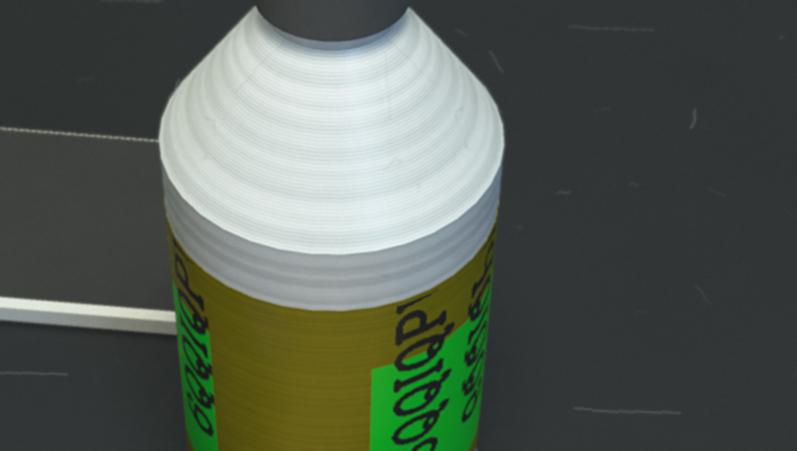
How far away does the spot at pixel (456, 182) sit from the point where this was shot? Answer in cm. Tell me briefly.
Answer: In this image, the depth of the spot at pixel (456, 182) is roughly 33.6 centimetres.
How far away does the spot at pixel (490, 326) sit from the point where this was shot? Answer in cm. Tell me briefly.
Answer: In this image, the depth of the spot at pixel (490, 326) is roughly 46.5 centimetres.
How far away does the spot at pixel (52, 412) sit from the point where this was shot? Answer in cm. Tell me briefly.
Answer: In this image, the depth of the spot at pixel (52, 412) is roughly 44.0 centimetres.
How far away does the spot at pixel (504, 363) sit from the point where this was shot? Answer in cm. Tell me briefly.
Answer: In this image, the depth of the spot at pixel (504, 363) is roughly 45.6 centimetres.
